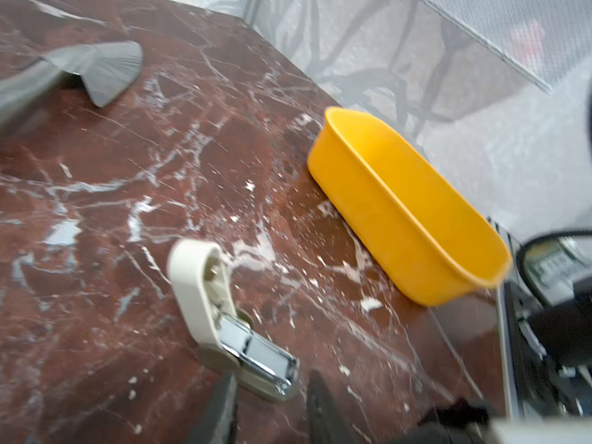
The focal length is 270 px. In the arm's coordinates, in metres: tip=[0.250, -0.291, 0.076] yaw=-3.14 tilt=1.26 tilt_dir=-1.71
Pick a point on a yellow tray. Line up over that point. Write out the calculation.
Yellow tray: at (442, 254)
Going straight down, the gripper lands at: (215, 427)
Error right in the image ≈ 0.161 m
Error up in the image ≈ 0.114 m
Image right, in the arm's axes = (cos(yaw), sin(yaw)) = (cos(-3.14), sin(-3.14)) = (-1.000, -0.002)
Image up, in the arm's axes = (-sin(yaw), cos(yaw)) = (0.002, -1.000)
Move = error right × image right + error up × image up = 0.161 × (-1.000, -0.002) + 0.114 × (0.002, -1.000) = (-0.161, -0.114) m
New position = tip + move = (0.250, -0.291) + (-0.161, -0.114) = (0.089, -0.405) m
Length of the move = √((-0.161)² + (-0.114)²) = 0.197 m
Lined up before the move (within 0.02 m)? 0.197 ≥ 0.02, so no
